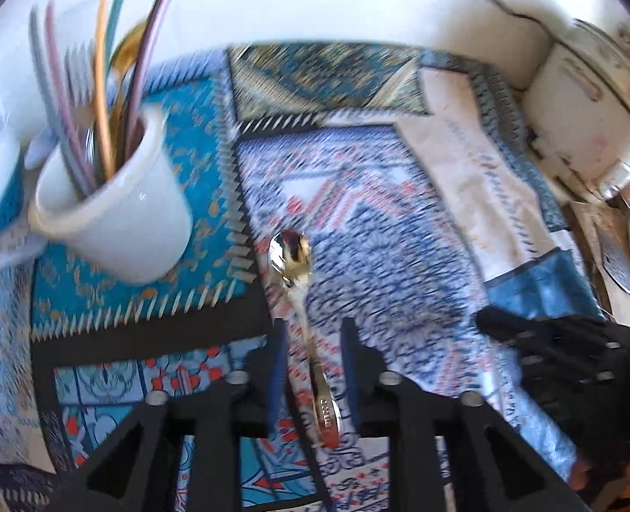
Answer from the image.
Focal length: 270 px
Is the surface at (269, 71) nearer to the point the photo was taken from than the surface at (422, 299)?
no
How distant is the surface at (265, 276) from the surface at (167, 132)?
19.5 cm
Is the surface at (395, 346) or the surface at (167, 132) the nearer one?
the surface at (395, 346)
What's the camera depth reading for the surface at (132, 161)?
9.9 cm
